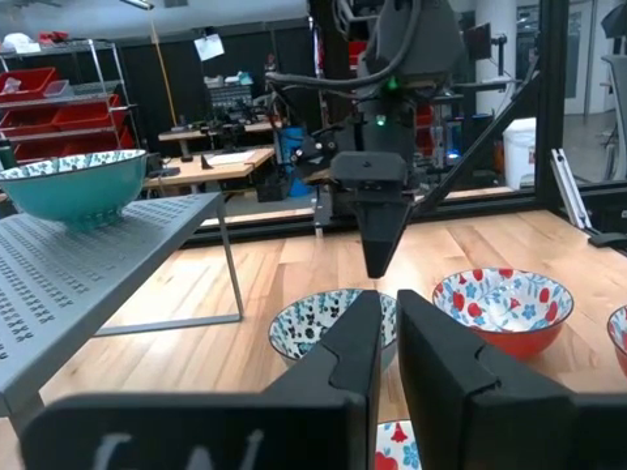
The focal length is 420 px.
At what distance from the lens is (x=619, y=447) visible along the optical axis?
3.3 centimetres

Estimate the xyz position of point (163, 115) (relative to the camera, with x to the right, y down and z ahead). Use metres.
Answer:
(-1.700, -1.371, 5.017)

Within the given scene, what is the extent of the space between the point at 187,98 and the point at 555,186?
486.7cm

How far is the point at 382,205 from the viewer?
1.176 ft

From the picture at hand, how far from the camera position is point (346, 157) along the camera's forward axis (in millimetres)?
315

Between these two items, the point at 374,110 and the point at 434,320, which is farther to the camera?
the point at 374,110

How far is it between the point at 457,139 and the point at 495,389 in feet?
14.548

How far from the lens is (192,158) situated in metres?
2.466

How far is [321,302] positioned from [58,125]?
5.403 metres

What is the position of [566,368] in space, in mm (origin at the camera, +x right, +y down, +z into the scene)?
(220, 117, 347)

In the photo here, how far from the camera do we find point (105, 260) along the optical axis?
301 mm

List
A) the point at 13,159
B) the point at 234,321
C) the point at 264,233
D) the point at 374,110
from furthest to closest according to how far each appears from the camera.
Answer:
the point at 13,159 > the point at 264,233 > the point at 234,321 > the point at 374,110

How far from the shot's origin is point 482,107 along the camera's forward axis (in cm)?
387.9

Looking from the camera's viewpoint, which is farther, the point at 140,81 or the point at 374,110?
the point at 140,81

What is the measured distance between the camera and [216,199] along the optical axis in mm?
450

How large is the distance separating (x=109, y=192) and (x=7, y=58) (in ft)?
19.479

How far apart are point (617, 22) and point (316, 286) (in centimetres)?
480.3

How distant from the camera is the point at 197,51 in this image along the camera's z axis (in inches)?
190.35

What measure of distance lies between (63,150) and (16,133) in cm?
49.9

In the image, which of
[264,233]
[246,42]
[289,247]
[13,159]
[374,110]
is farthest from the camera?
[246,42]

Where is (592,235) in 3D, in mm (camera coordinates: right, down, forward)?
(406, 1, 579)

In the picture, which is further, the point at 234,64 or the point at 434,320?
the point at 234,64

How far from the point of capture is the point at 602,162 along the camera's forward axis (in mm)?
3365
